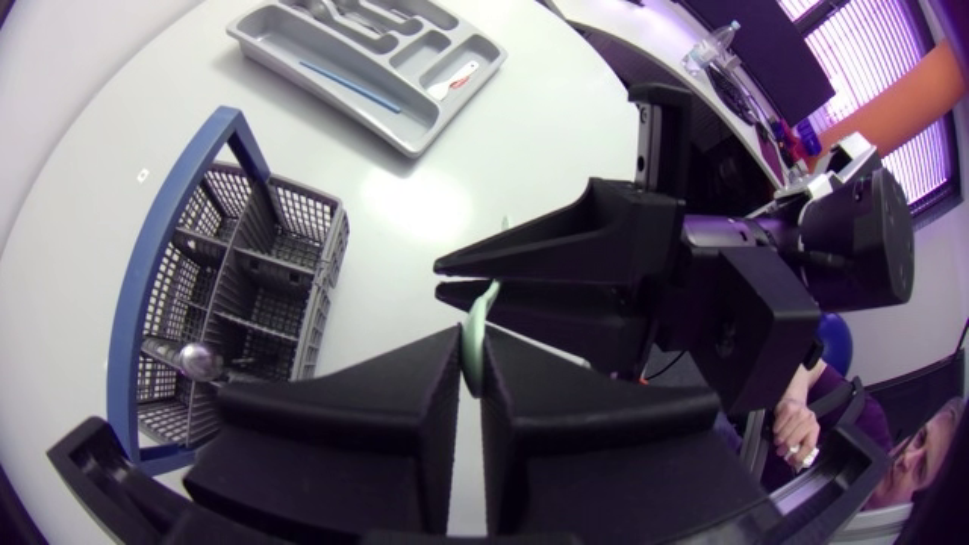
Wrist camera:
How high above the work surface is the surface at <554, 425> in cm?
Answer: It's 32.0 cm up.
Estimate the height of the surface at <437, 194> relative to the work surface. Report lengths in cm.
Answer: Its height is 0.0 cm.
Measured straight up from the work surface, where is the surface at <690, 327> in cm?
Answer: Its height is 27.6 cm.
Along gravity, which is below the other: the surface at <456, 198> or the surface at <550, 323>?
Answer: The surface at <456, 198> is lower.
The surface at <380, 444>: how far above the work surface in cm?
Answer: Its height is 31.2 cm.
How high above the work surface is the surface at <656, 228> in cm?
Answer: It's 28.6 cm up.
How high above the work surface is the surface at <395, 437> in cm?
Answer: It's 31.3 cm up.
